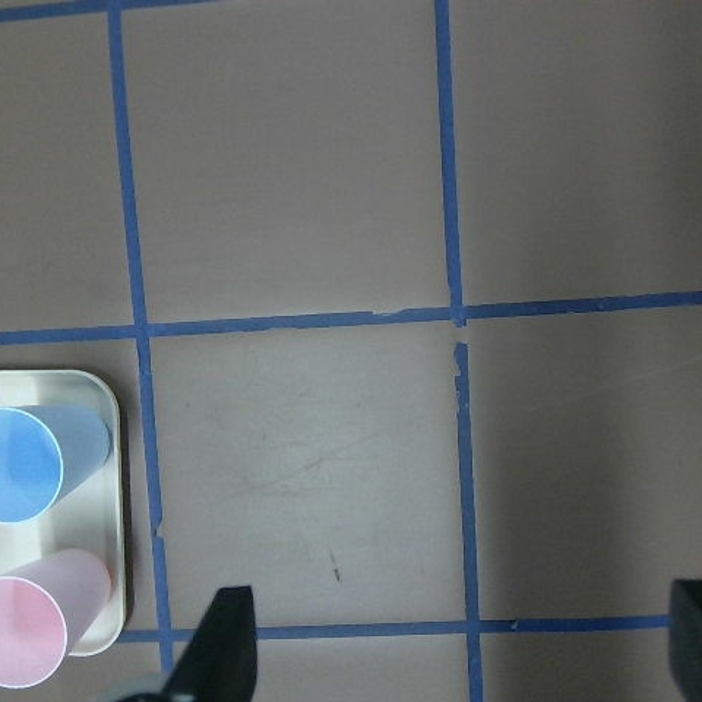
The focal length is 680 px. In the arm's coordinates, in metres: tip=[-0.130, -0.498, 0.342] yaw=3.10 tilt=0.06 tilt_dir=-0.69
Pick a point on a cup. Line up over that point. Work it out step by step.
Cup: pixel (19, 457)
Where the gripper would land: (445, 398)
Gap right in the picture ~ -0.303 m
Gap up in the picture ~ -0.036 m
Picture right, in the arm's axes = (cos(yaw), sin(yaw)) = (cos(3.10), sin(3.10)) = (-0.999, 0.042)
Picture up, in the arm's axes = (-sin(yaw), cos(yaw)) = (-0.042, -0.999)
Move = gap right * picture right + gap up * picture up = -0.303 * (-0.999, 0.042) + (-0.036) * (-0.042, -0.999) = (0.304, 0.023) m
New position = tip + move = (-0.130, -0.498) + (0.304, 0.023) = (0.174, -0.475) m
Distance to move = sqrt(0.304**2 + 0.023**2) = 0.305 m
Lined up before the move (within 0.02 m)? 0.305 >= 0.02, so no
